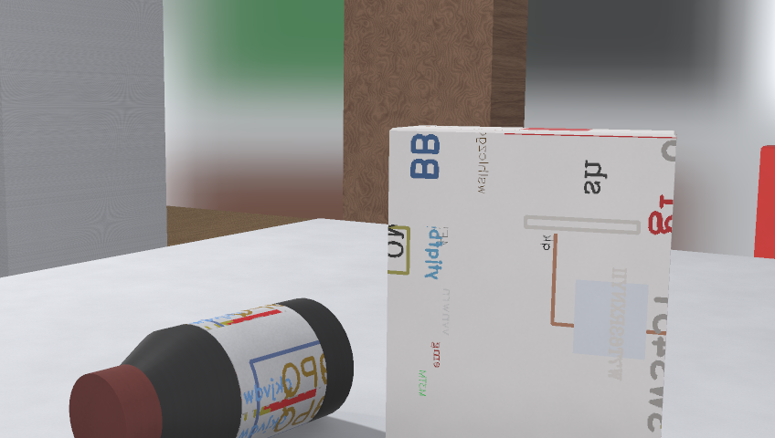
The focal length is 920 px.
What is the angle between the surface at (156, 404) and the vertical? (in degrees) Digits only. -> 20
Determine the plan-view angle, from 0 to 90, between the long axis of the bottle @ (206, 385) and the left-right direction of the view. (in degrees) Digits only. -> 52
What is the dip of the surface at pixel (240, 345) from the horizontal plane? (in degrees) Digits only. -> 41
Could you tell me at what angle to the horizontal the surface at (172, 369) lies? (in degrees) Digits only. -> 47
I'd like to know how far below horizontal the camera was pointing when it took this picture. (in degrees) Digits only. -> 7
